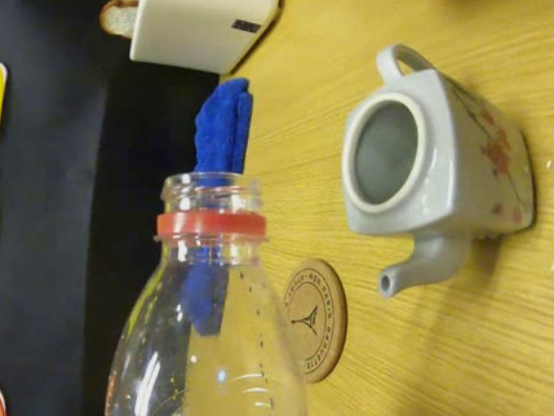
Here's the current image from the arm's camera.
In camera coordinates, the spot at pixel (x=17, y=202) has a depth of 52.6 cm.
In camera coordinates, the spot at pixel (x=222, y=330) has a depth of 9.4 cm.
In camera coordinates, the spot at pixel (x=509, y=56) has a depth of 18.8 cm.
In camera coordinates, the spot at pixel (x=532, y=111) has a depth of 17.1 cm.
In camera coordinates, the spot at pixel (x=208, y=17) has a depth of 44.1 cm.
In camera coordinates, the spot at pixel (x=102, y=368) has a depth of 55.7 cm.
